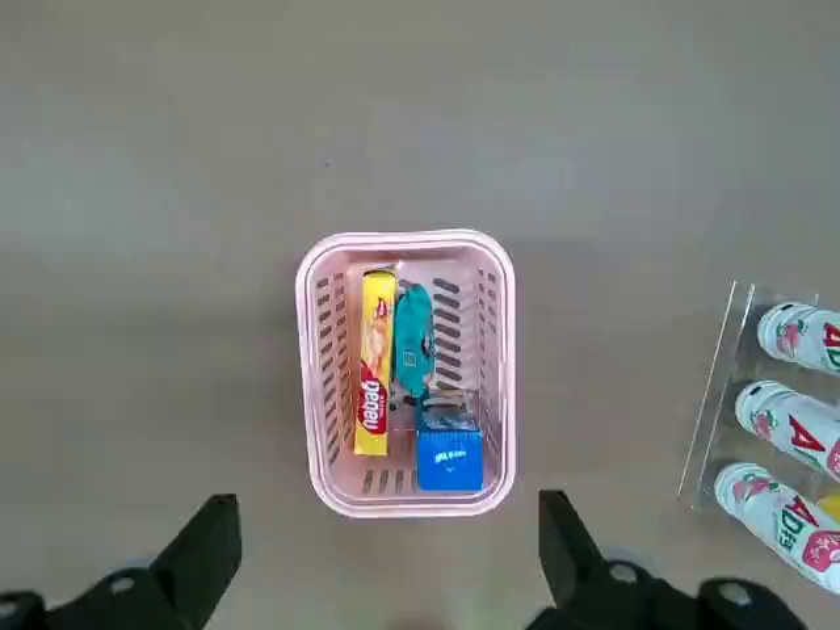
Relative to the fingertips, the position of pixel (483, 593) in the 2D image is lower.
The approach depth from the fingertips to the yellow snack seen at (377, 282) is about 36.8cm.
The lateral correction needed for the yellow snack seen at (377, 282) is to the left.
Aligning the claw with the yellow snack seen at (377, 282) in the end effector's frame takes 3.8cm to the left and 4.7cm up.
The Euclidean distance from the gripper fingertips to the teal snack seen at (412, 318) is 41.4cm.
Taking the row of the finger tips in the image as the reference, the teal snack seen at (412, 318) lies above it.
